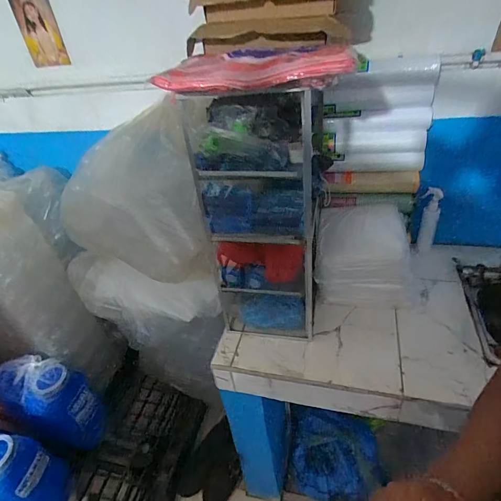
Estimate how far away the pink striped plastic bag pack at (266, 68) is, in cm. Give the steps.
Edge pixels: (151, 77), (356, 63)
Physical size ≈ 34.9 cm
Size in the image = √((356 − 151)² + (77 − 63)²) = 205 px
Focal length ≈ 340 px
Distance from the camera = focal length × physical size ÷ size in the image = 340 × 34.9 ÷ 205 = 57.9 cm
